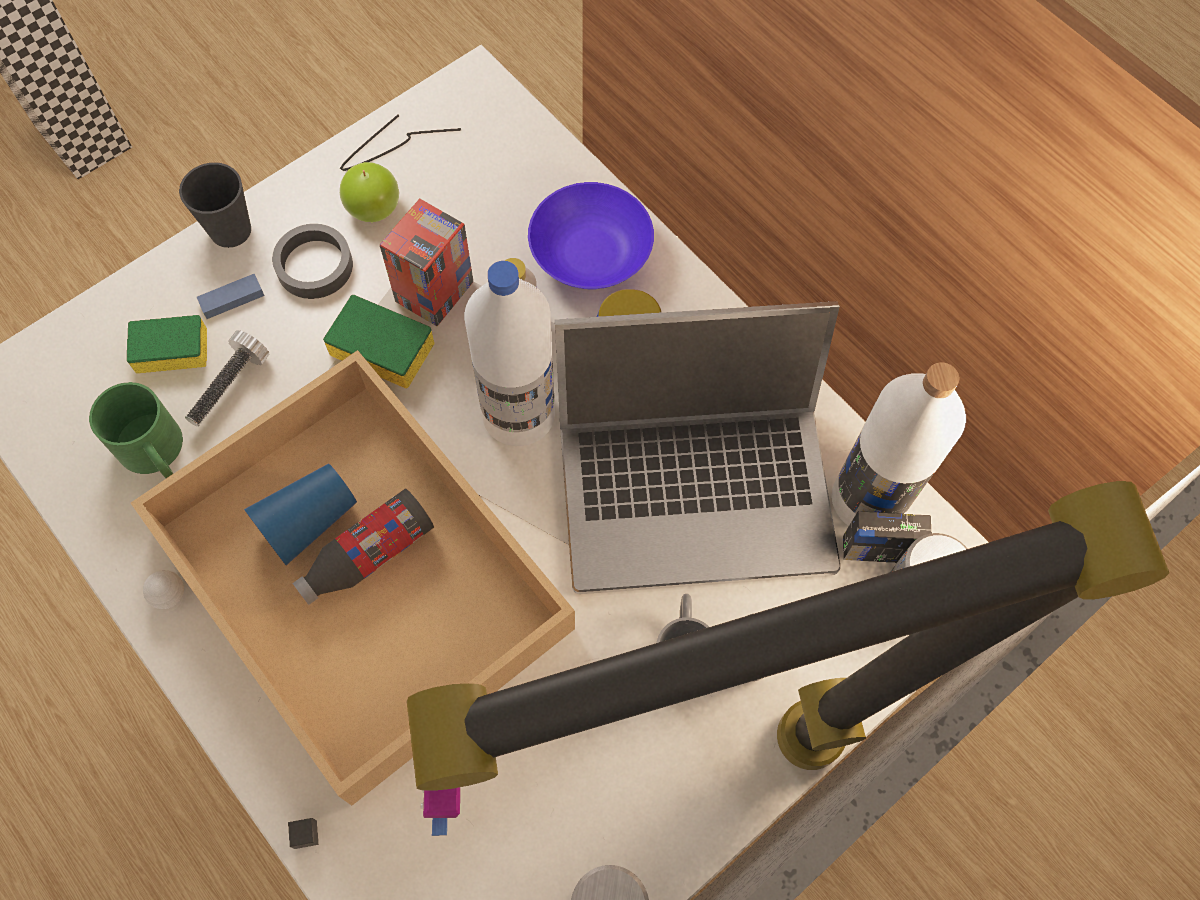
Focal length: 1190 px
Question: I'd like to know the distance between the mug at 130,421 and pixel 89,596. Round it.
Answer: 0.8 m

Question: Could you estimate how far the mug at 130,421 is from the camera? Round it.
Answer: 1.4 m

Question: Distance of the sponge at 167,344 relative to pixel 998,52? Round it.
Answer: 1.0 m

